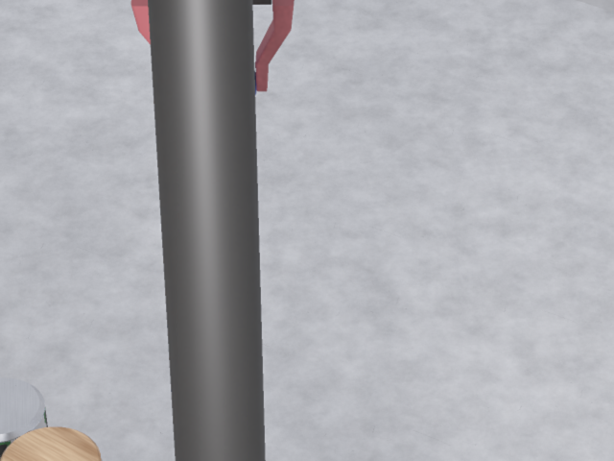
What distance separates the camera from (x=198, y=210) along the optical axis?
2.939ft

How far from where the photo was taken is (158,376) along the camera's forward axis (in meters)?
2.99

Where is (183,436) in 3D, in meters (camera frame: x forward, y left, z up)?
(0.975, 0.065, -0.108)

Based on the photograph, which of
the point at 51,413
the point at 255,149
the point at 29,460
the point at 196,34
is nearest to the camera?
the point at 196,34

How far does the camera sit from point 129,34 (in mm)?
3794

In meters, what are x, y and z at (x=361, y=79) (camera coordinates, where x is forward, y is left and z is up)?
(3.660, -0.107, 0.299)

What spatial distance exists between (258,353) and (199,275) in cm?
6.7

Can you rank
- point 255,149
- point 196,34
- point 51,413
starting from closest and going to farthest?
point 196,34
point 255,149
point 51,413

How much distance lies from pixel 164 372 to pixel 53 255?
36.6cm

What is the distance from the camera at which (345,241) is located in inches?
128.37

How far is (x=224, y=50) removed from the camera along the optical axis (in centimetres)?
85.4

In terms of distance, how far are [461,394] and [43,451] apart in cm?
161.1

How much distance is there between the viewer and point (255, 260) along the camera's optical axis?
929 millimetres

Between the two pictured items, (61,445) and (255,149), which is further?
(61,445)

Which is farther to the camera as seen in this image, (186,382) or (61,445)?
(61,445)

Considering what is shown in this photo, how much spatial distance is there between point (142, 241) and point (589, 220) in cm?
79.7

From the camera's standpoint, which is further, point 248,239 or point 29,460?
point 29,460

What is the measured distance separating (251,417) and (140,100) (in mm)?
2675

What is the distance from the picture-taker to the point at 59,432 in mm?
1427

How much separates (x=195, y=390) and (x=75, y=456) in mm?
477

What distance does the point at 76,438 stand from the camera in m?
1.42

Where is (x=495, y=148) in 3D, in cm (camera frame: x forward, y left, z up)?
(347.6, -35.4, 15.4)

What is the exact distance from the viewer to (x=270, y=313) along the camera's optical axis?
311.1 centimetres
